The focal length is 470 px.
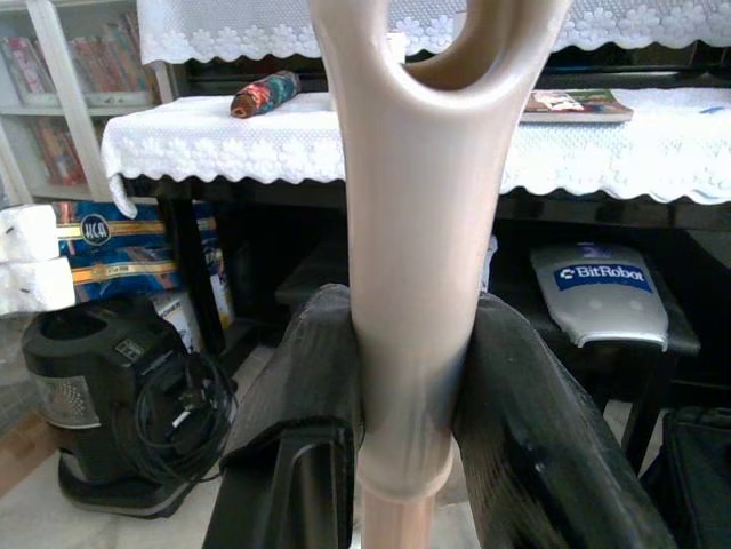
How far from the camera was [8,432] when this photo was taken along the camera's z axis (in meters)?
1.01

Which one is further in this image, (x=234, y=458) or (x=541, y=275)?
(x=541, y=275)

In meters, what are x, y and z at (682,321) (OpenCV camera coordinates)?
(0.461, 0.072, 0.682)

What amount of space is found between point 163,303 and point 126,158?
14.37 inches

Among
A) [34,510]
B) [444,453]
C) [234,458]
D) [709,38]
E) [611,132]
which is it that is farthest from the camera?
[34,510]

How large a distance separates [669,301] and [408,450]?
2.535 ft

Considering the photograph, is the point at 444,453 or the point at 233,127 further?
the point at 233,127

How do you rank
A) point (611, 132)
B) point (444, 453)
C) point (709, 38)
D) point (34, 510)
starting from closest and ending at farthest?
1. point (444, 453)
2. point (611, 132)
3. point (709, 38)
4. point (34, 510)

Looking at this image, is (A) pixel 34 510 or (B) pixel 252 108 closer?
(B) pixel 252 108

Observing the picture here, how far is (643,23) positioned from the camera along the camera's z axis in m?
0.77

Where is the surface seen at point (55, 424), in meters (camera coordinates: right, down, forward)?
(-0.581, 0.280, 0.853)

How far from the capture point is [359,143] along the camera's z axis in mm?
62

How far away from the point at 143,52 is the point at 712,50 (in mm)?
1059

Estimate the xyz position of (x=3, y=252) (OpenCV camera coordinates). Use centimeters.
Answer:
(-64.4, -3.7, 81.2)

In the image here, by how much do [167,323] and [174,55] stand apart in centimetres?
55.9

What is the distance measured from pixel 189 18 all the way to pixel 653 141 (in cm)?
88.8

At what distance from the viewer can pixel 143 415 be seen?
810 millimetres

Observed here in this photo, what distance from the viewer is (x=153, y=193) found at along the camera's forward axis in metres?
0.87

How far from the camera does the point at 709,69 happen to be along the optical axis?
0.77m

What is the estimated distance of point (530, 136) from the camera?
640 millimetres

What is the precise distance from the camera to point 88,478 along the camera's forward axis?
2.881ft

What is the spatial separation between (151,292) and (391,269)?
105.2 cm

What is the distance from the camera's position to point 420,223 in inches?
2.47
